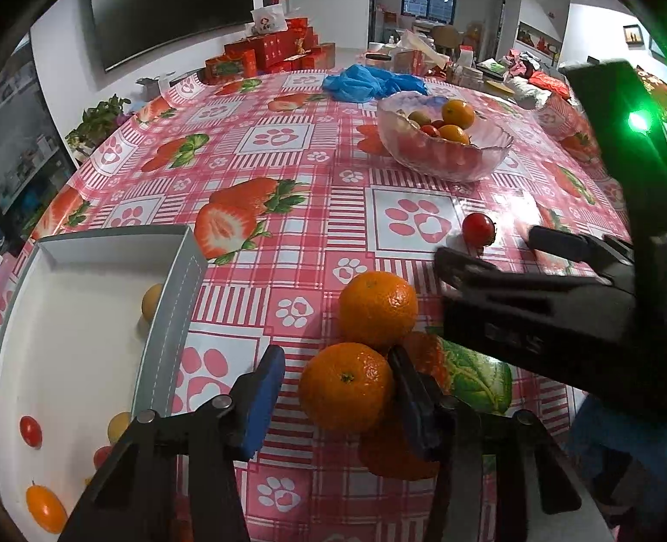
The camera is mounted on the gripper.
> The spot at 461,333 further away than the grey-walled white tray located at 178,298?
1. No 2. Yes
1
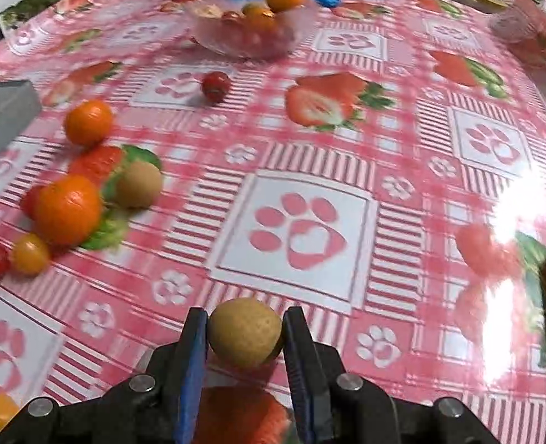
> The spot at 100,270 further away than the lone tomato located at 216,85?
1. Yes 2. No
2
